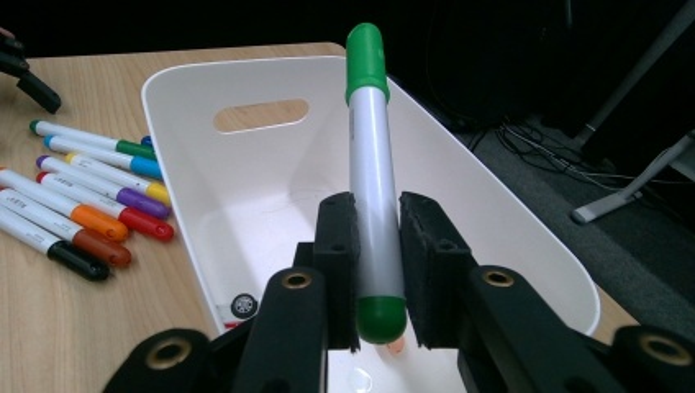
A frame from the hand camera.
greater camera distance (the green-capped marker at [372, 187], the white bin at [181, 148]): the white bin
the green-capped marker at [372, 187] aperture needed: 1.4 cm
